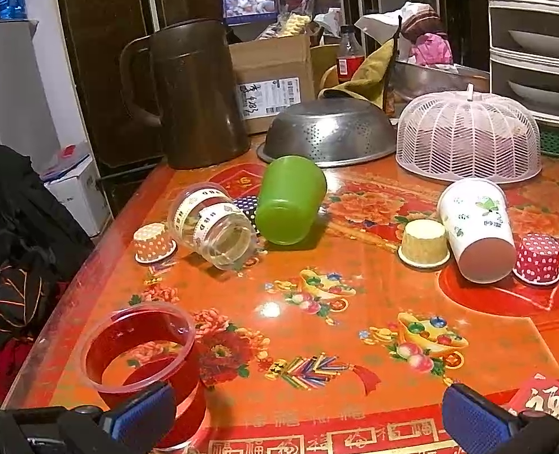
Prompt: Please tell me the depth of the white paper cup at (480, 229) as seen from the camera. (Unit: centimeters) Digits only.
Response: 31.4

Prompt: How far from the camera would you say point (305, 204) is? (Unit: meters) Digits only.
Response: 0.416

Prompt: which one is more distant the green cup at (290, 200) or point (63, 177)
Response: point (63, 177)

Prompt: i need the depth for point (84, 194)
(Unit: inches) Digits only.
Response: 50.7

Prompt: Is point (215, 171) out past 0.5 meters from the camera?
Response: yes

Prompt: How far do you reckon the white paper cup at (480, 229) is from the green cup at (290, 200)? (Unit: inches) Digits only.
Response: 7.1

